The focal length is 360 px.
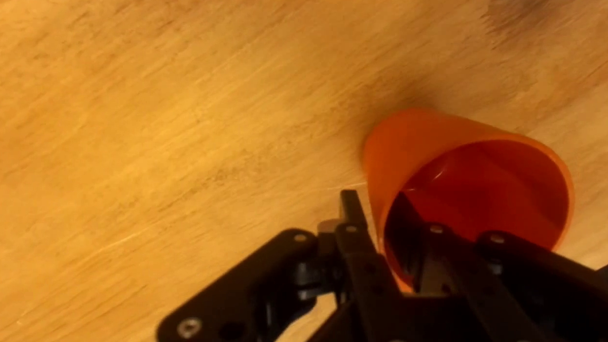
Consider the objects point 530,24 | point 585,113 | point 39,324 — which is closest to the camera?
point 530,24

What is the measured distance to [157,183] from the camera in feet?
0.675

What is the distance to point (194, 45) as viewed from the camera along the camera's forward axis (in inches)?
7.07

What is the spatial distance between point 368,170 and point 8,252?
21.6 cm

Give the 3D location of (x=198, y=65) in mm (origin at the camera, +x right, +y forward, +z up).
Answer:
(-54, 184, 54)

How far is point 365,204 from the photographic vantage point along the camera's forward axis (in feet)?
0.740

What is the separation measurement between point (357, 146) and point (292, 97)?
48 millimetres

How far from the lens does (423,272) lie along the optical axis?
12.6 centimetres

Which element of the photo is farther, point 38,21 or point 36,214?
point 36,214

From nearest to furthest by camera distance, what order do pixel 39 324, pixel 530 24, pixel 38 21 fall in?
pixel 38 21 → pixel 530 24 → pixel 39 324

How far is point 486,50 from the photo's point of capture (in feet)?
0.640

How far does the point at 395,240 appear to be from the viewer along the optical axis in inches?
5.92

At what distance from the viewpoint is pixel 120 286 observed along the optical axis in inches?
9.07

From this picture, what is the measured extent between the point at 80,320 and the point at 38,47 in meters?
0.172

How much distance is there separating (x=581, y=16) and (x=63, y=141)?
286 mm

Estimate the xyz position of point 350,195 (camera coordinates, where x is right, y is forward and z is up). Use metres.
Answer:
(0.021, 0.160, -0.011)

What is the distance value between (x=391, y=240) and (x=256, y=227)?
0.321 ft

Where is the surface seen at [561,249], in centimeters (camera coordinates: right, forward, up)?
(18.6, 25.5, -5.6)

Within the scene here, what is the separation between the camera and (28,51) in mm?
174

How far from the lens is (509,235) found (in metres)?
0.120

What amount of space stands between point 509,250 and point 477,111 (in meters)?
0.118

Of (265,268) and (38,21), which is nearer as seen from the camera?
(265,268)
